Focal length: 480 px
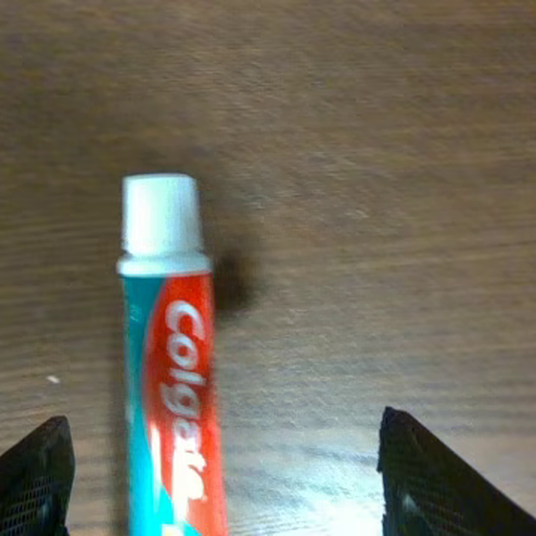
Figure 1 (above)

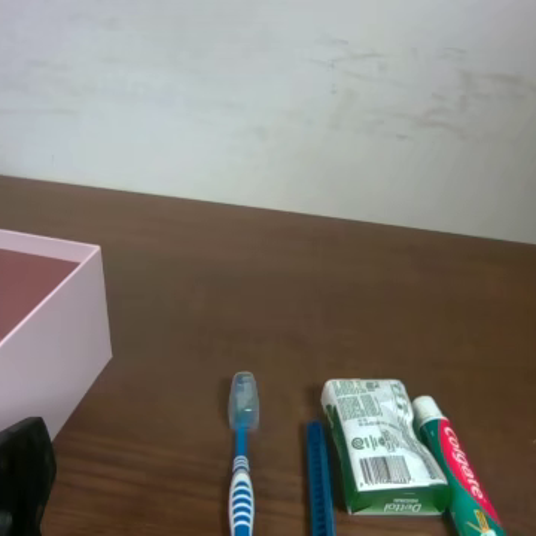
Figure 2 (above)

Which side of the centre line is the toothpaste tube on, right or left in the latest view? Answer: right
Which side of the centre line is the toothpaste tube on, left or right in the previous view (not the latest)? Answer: left
